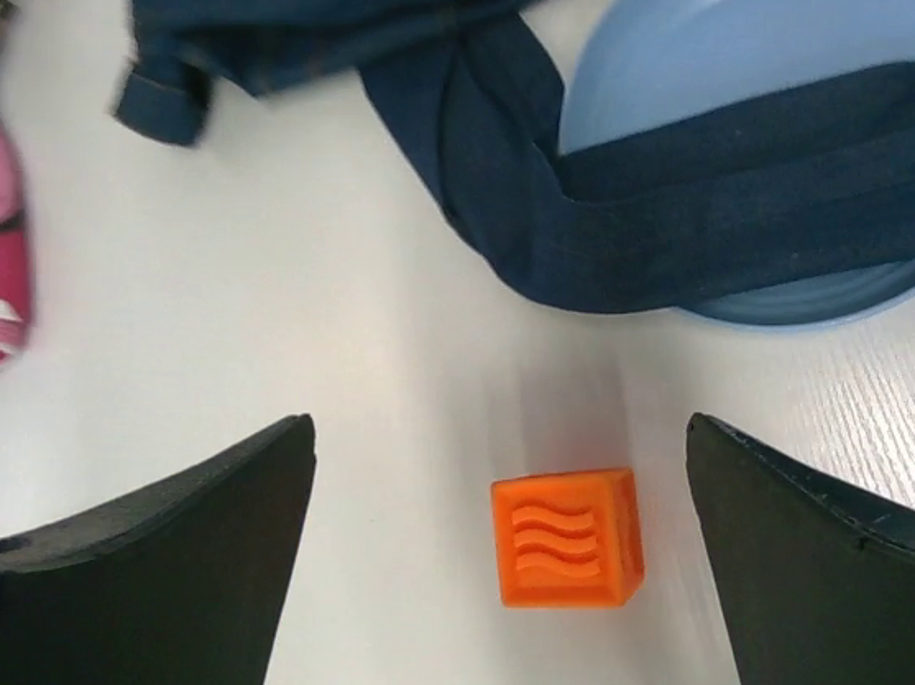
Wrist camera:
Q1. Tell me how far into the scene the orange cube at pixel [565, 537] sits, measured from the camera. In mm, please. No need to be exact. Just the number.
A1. 272

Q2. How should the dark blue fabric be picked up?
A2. Pinch a fold and lift gently.

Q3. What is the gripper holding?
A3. Nothing; its jaws are open.

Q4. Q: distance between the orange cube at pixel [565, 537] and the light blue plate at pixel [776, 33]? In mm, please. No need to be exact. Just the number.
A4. 253

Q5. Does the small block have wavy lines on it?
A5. Yes, it has raised wavy lines on one face.

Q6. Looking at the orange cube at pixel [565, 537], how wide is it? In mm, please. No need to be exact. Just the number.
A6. 66

